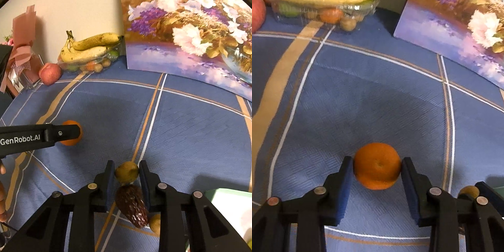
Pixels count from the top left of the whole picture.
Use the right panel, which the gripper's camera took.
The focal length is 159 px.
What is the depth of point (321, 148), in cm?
14.9
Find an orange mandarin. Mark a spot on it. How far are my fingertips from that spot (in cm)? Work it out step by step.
Where the fingertips would meet: at (375, 159), depth ≈ 13.1 cm
Orange mandarin: at (377, 165), depth ≈ 11.1 cm
Forward = object depth - fingertip depth = 11.1 - 13.1 = -2.0 cm
Right of the fingertips ≈ 0.2 cm
Down from the fingertips ≈ -0.1 cm
Distance = √(forward² + right² + down²) = √((-2.0)² + 0.2² + (-0.1)²) = 2.0 cm
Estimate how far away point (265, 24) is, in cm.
19.2
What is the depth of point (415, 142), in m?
0.180
